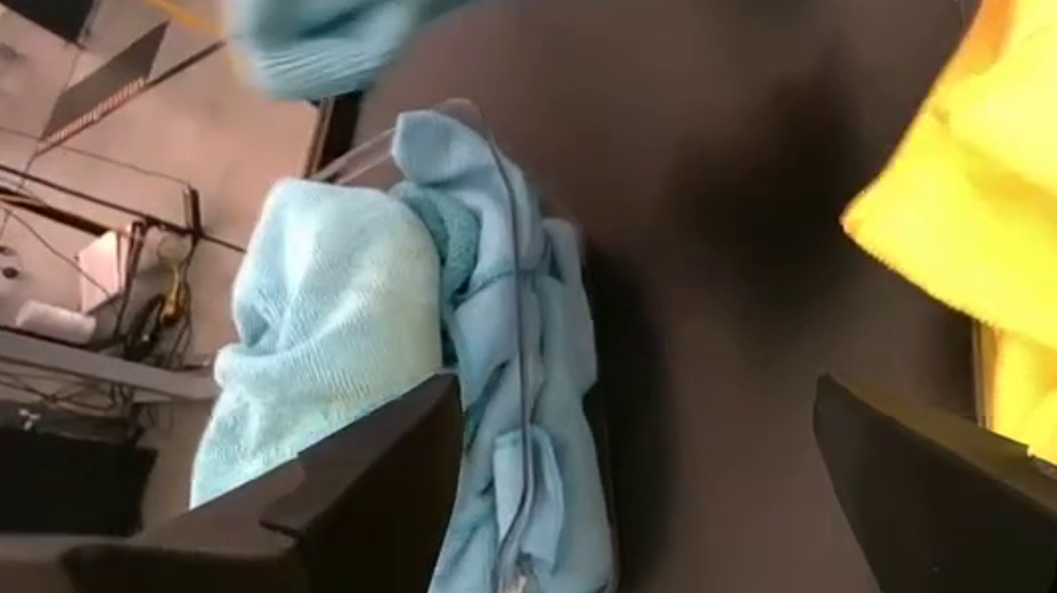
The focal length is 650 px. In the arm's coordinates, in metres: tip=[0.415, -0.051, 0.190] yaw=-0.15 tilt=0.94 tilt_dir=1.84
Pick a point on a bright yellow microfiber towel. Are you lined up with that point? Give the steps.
Bright yellow microfiber towel: pixel (1036, 207)
Where the gripper would land if lowered vertically: (842, 540)
Gap right in the picture: about 0.077 m
Gap up in the picture: about 0.059 m
Picture right, in the arm's axes = (cos(yaw), sin(yaw)) = (cos(-0.15), sin(-0.15)) = (0.989, -0.149)
Picture up, in the arm's axes = (-sin(yaw), cos(yaw)) = (0.149, 0.989)
Move = gap right * picture right + gap up * picture up = 0.077 * (0.989, -0.149) + 0.059 * (0.149, 0.989) = (0.085, 0.047) m
Goal = tip + move = (0.415, -0.051) + (0.085, 0.047) = (0.500, -0.004) m
Length of the move = sqrt(0.085^2 + 0.047^2) = 0.097 m
Lined up (within 0.02 m)? 0.097 >= 0.02, so no
